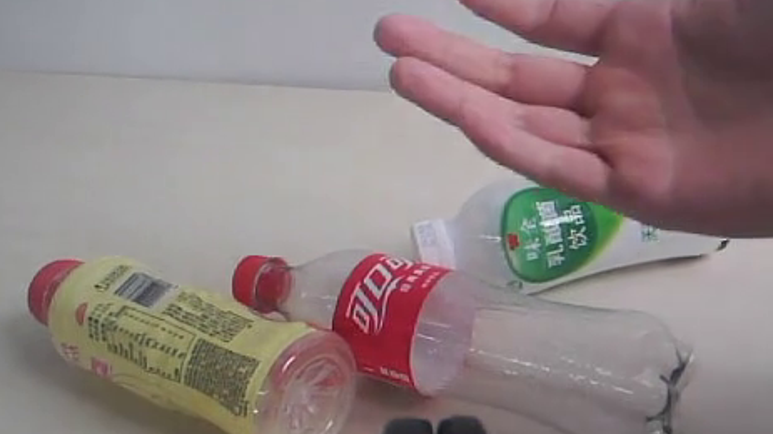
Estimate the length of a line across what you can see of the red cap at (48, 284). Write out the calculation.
Actual size ≈ 3.4 cm
Opposite edges: (32, 313), (63, 260)
Apparent size = √((63 − 32)² + (313 − 260)²) = 61 px
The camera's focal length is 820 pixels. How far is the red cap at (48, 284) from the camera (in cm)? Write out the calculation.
Depth = focal length × actual size / apparent size = 820 × 3.4 / 61 = 45.7 cm
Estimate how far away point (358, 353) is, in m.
0.395
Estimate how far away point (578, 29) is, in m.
0.284
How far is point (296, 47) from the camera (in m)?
0.777
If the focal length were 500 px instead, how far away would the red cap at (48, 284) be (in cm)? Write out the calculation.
Depth = focal length × actual size / apparent size = 500 × 3.4 / 61 = 27.9 cm
